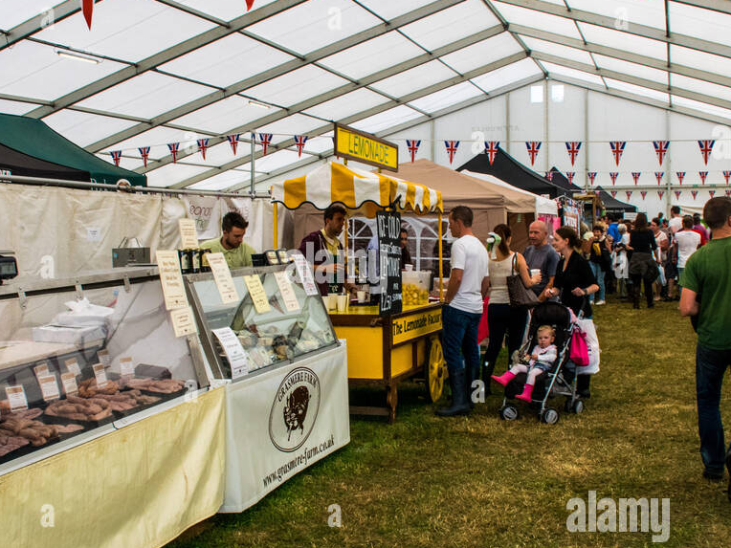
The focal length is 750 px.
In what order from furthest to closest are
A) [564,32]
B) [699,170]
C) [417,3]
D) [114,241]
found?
[699,170]
[564,32]
[417,3]
[114,241]

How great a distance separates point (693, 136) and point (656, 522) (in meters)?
28.1

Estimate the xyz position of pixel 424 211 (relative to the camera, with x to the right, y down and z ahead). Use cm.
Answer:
(70, -74, 914)

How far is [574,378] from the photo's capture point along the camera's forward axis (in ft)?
23.5

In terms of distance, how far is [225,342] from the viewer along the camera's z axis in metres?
4.44

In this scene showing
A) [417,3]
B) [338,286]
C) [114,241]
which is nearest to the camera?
[338,286]

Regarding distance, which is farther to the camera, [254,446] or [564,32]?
[564,32]

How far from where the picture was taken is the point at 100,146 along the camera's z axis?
20.1 metres

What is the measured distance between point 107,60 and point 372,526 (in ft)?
44.4

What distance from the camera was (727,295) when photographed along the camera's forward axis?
4654 mm

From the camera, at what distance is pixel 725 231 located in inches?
189

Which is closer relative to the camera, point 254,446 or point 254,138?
point 254,446

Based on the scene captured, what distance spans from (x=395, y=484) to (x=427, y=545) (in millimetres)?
988

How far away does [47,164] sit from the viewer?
9.29 m

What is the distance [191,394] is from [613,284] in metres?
18.7

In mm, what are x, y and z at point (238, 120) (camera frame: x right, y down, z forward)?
(-3765, -4503, 22274)

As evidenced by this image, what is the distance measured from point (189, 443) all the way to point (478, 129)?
28.7 meters

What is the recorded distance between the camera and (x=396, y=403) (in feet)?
23.2

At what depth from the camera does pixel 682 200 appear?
30.2 meters

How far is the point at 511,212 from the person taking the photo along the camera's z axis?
48.3 ft

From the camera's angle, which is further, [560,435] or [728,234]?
[560,435]

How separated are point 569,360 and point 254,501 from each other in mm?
3749

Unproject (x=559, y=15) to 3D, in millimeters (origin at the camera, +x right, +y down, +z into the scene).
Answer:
(4731, -6311, 18953)
